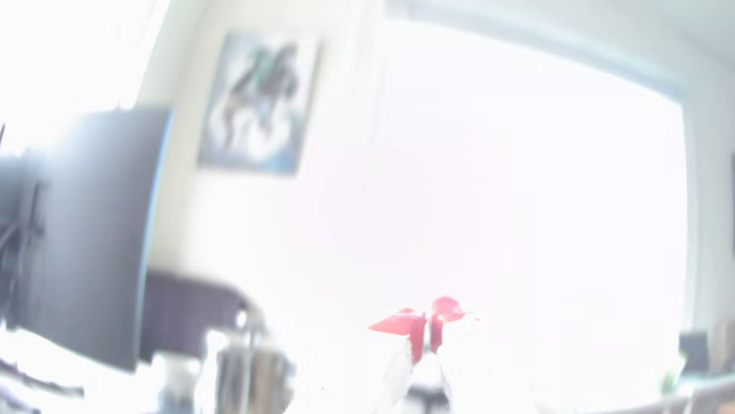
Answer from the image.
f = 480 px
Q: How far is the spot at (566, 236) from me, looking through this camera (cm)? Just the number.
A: 141
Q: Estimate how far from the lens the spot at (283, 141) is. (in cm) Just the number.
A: 136
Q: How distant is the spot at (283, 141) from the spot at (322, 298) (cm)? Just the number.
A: 47
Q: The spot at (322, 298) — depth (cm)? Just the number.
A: 133
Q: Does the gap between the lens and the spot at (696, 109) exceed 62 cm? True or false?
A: true
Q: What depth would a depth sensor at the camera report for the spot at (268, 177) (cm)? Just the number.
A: 135
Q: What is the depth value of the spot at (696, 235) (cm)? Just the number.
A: 148
